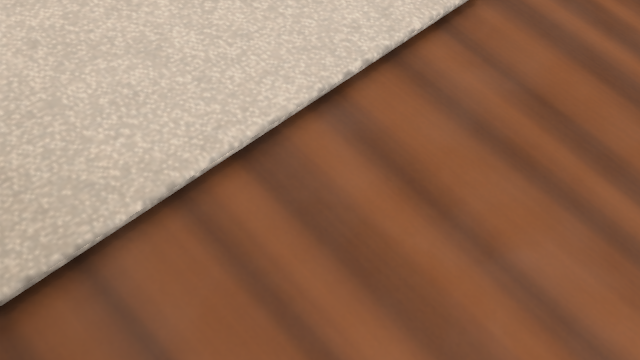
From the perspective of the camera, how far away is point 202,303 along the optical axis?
0.193 m

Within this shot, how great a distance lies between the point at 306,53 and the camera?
0.836 ft

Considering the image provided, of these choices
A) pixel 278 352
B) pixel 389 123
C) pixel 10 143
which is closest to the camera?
pixel 278 352

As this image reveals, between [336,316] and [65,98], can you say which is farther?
[65,98]

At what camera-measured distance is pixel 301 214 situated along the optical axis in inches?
8.58

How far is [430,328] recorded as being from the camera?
0.656ft

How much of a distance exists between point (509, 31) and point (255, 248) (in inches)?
7.17

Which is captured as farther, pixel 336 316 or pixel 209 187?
pixel 209 187

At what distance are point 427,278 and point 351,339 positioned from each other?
0.038 m

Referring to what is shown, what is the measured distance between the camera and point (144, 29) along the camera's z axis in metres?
0.249

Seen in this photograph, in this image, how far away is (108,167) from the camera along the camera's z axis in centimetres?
20.8

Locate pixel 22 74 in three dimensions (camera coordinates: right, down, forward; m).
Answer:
(-0.118, -0.042, 0.226)

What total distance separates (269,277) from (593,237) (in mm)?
133

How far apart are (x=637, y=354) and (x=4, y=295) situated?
21.7 cm

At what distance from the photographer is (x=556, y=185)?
0.243m

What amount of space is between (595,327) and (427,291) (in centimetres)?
6.3

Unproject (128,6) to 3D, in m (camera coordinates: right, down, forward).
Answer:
(-0.086, -0.078, 0.255)

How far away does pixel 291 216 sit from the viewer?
21.7cm

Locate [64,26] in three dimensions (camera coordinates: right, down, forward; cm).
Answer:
(-10.9, -6.6, 24.3)

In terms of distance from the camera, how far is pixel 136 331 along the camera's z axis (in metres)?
0.185

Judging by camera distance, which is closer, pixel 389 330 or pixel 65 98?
pixel 389 330

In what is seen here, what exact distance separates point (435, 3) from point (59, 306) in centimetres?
21.9

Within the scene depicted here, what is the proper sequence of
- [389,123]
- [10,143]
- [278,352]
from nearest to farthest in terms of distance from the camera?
[278,352] < [10,143] < [389,123]
